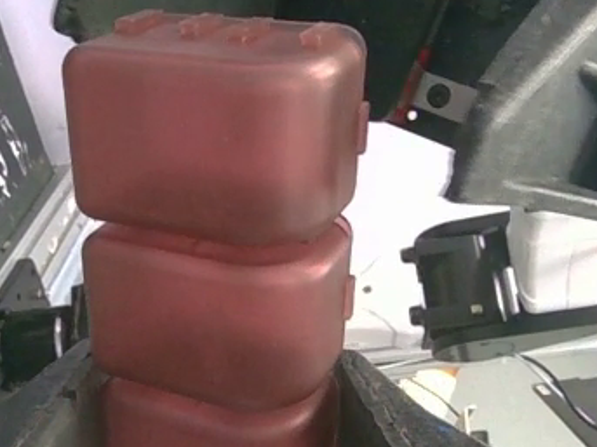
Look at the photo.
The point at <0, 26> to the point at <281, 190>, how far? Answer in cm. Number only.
68.8
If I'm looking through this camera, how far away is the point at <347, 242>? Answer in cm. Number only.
11.6
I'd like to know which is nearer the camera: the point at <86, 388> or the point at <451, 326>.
point at <86, 388>
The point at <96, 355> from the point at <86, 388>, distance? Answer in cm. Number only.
0.6
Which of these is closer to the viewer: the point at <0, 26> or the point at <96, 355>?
point at <96, 355>
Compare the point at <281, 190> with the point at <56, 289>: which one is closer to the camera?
point at <281, 190>
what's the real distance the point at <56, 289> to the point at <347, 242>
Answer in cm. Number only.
66.9
